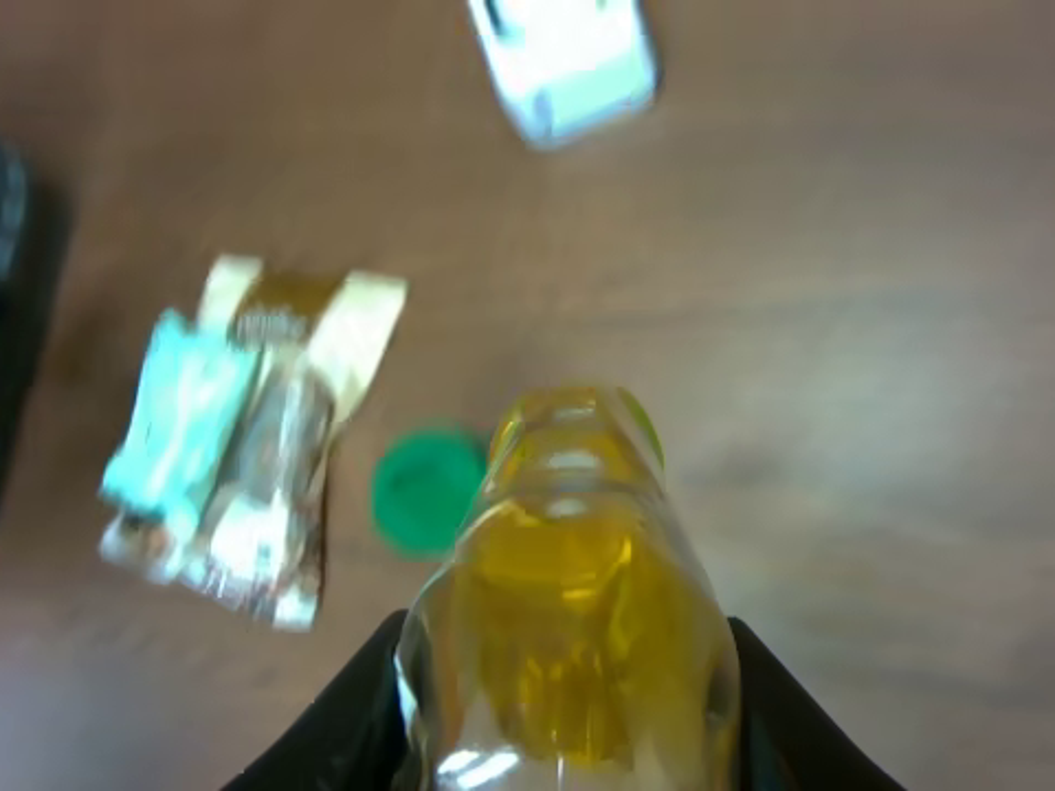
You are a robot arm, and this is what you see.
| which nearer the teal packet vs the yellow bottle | The yellow bottle |
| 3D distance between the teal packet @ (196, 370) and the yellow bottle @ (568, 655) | 47 centimetres |
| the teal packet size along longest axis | 13 centimetres |
